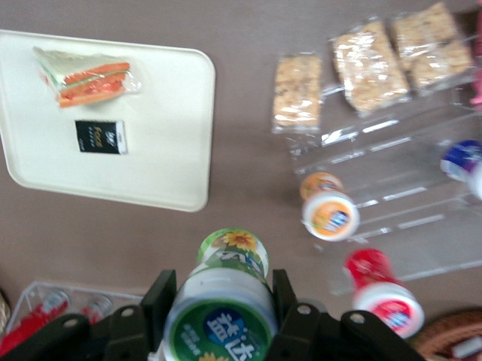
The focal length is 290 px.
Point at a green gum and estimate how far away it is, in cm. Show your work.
Pixel: (222, 301)
Opposite edges: (177, 294), (271, 294)
Apparent size = 271 - 177 = 94 px
Physical size ≈ 4.3 cm
Distance from the camera = focal length * physical size / apparent size = 290 * 4.3 / 94 = 13.3 cm
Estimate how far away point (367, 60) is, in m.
0.379
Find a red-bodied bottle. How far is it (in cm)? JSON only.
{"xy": [380, 289], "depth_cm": 27.6}
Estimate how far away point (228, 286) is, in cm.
12.9
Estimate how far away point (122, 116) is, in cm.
48.0
